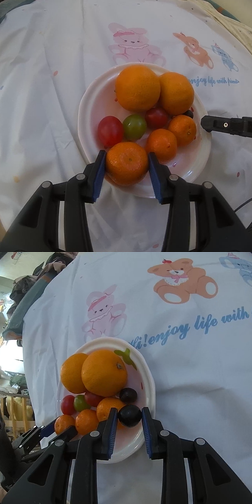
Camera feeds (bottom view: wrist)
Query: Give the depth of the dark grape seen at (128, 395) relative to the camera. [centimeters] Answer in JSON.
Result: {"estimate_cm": 14.8}
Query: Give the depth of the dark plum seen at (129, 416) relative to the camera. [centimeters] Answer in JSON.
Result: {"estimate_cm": 11.6}
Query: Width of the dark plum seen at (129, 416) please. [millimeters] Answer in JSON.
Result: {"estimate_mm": 25}
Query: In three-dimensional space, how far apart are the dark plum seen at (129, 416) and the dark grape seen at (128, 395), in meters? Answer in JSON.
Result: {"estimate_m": 0.036}
